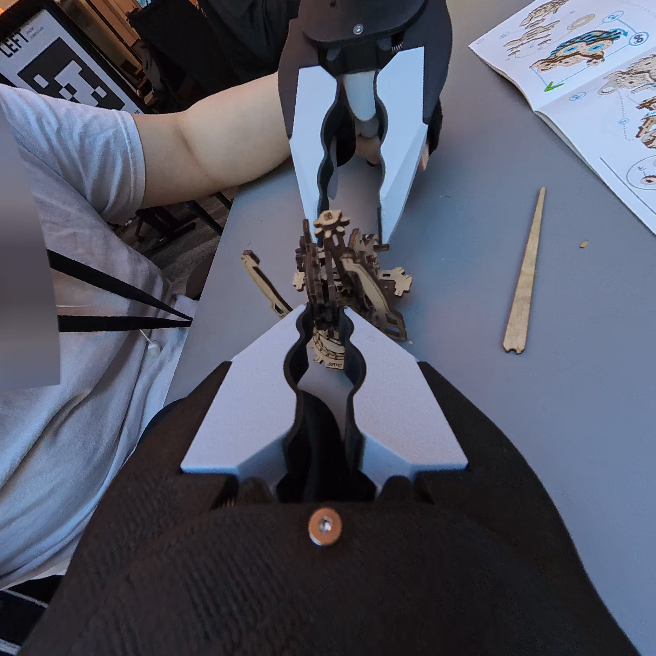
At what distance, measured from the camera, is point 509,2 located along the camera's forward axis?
0.276m

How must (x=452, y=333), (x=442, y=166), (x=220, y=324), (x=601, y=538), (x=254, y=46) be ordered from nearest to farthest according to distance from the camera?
(x=601, y=538), (x=452, y=333), (x=442, y=166), (x=220, y=324), (x=254, y=46)

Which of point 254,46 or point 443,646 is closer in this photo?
point 443,646

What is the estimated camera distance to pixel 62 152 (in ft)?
0.962

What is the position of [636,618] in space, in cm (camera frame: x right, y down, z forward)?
(9.3, 8.8, 8.4)

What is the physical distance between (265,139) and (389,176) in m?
0.252

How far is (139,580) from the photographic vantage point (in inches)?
1.73

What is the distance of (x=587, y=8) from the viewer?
210 mm

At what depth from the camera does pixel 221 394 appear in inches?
3.25

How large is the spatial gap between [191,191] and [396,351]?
40.1 cm

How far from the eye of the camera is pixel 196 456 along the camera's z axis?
66 mm

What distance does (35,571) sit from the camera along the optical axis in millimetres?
263

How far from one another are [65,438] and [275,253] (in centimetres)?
24.4

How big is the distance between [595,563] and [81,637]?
0.140 meters

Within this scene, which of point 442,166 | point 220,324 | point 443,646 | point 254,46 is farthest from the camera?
point 254,46

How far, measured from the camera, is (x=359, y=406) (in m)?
0.078

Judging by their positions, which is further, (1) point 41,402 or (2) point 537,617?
(1) point 41,402

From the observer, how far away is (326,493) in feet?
0.456

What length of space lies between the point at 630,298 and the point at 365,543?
0.502 ft

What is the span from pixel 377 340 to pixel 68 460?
0.293m

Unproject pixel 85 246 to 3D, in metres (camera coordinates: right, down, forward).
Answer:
(-0.249, -0.083, 0.293)

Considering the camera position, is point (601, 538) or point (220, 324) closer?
point (601, 538)

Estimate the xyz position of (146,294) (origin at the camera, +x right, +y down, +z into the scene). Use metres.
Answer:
(-0.197, -0.037, 0.310)
